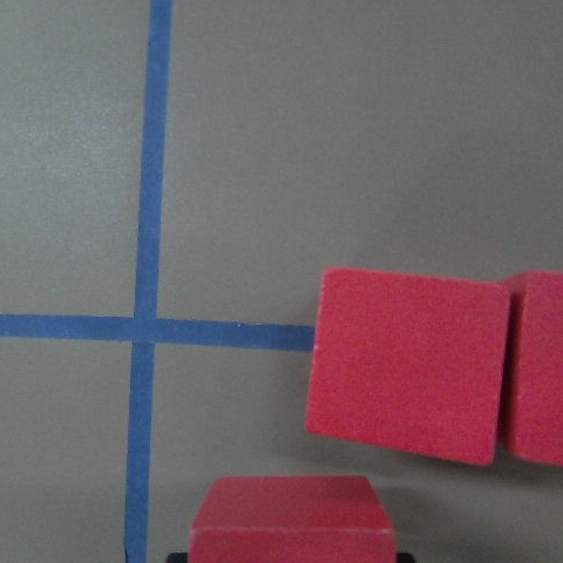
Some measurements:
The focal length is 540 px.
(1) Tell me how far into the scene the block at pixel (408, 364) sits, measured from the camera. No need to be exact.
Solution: Roughly 15cm.
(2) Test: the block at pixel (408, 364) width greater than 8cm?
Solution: no
